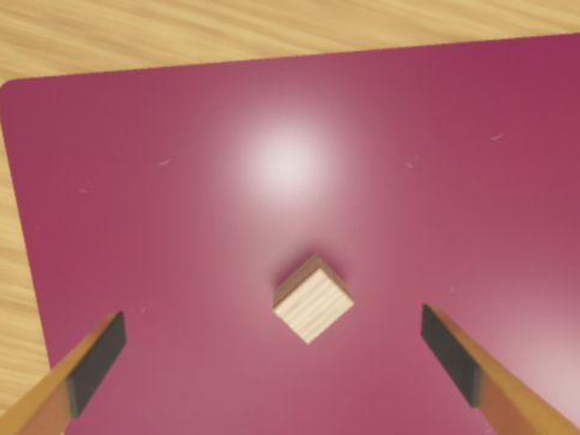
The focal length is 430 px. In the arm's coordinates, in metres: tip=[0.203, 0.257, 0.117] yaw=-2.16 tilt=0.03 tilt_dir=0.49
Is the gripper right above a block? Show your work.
Block: pixel (312, 299)
Spot straight below the gripper: (277, 223)
Offset right in the picture ≈ 0.019 m
Offset up in the picture ≈ -0.038 m
Picture right, in the arm's axes = (cos(yaw), sin(yaw)) = (cos(-2.16), sin(-2.16)) = (-0.556, -0.831)
Picture up, in the arm's axes = (-sin(yaw), cos(yaw)) = (0.831, -0.556)
Move = offset right × picture right + offset up × picture up = 0.019 × (-0.556, -0.831) + (-0.038) × (0.831, -0.556) = (-0.042, 0.005) m
Goal = tip + move = (0.203, 0.257) + (-0.042, 0.005) = (0.161, 0.262) m
Length of the move = √((-0.042)² + 0.005²) = 0.042 m
Lined up (within 0.02 m)? 0.042 ≥ 0.02, so no
